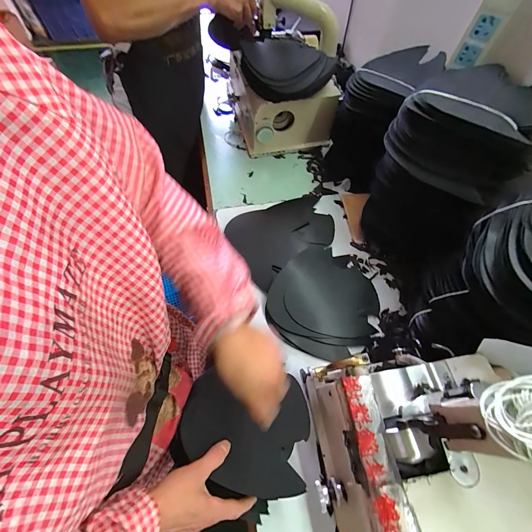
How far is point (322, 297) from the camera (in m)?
0.564
